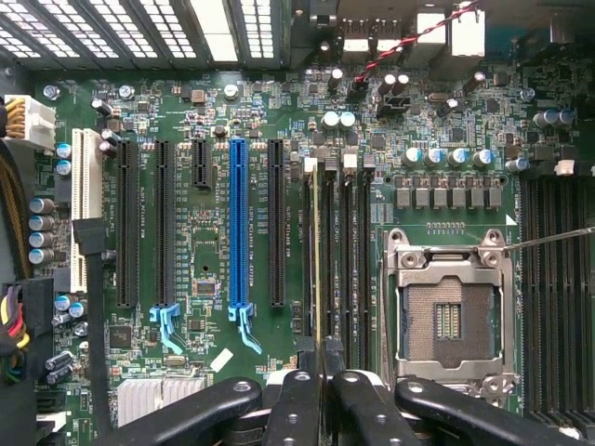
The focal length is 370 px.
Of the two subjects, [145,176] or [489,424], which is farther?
[145,176]

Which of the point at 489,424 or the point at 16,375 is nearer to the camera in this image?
the point at 489,424

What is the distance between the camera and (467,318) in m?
0.204

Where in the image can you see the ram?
(316, 242)

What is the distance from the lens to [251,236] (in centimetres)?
20.5

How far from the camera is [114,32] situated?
170mm

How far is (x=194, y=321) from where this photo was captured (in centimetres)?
20.2

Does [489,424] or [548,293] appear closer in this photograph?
[489,424]

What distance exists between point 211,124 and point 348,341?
0.143 m

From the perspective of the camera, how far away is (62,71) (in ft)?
0.670

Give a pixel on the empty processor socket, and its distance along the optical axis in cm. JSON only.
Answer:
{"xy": [449, 317], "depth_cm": 20.4}

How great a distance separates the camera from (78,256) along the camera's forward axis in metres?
0.187

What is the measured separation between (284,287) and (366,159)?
8.1 cm

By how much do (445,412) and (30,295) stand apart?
7.67 inches

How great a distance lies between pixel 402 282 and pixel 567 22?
160 millimetres

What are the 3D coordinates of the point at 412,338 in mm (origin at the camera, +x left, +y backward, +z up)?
(-64, -202, -62)

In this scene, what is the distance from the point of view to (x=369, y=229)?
8.05 inches

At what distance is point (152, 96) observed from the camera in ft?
0.675

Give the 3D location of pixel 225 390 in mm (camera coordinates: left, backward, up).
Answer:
(19, -100, -45)
